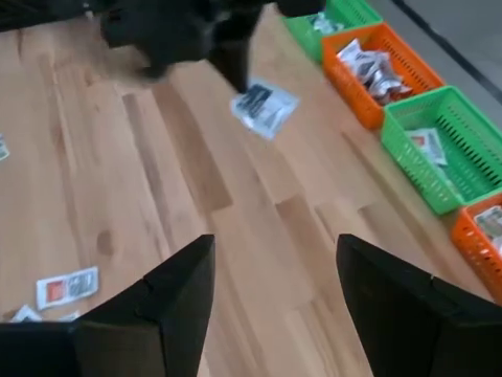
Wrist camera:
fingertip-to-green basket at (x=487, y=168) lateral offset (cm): right by 28.8
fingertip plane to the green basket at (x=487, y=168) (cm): 30.9
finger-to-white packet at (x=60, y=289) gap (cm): 33.0
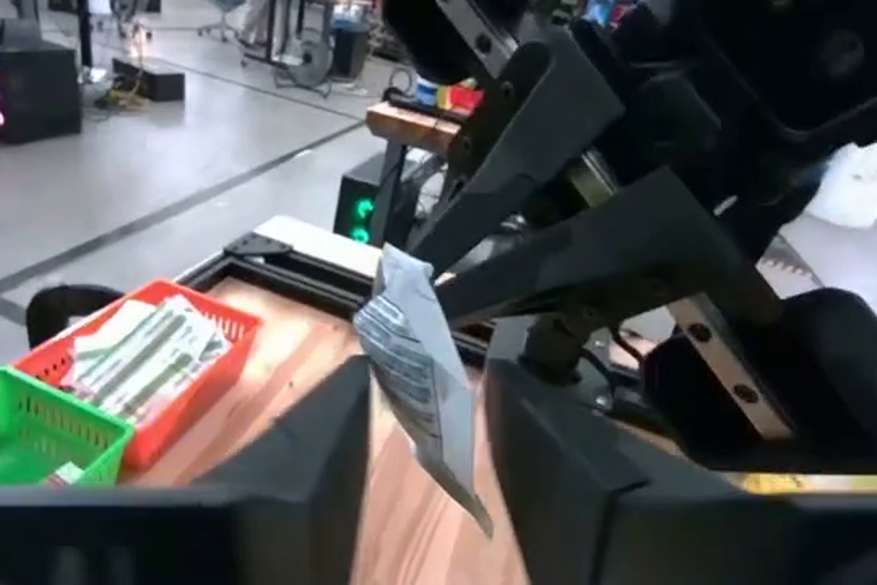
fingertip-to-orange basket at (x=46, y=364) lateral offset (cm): left by 25.0
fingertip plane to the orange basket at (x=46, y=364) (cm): 23.1
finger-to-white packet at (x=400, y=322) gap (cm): 1.6
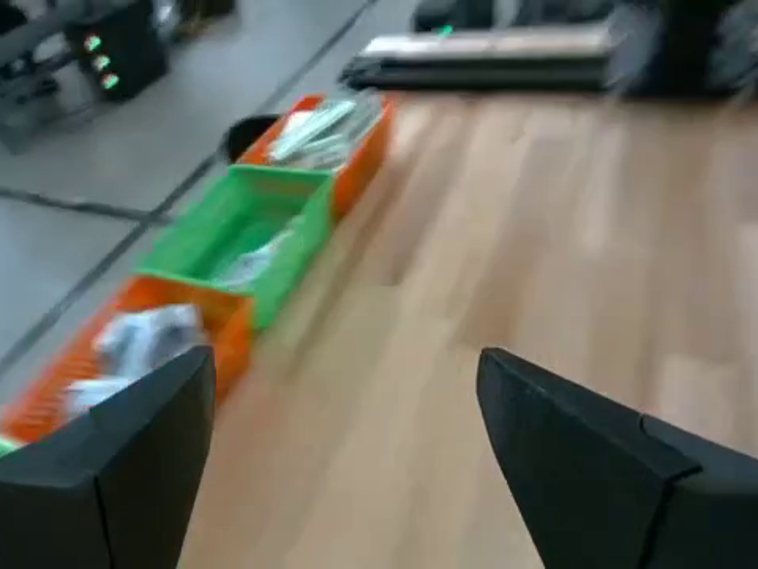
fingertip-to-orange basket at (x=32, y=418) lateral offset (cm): left by 18.9
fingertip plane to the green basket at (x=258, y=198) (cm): 39.1
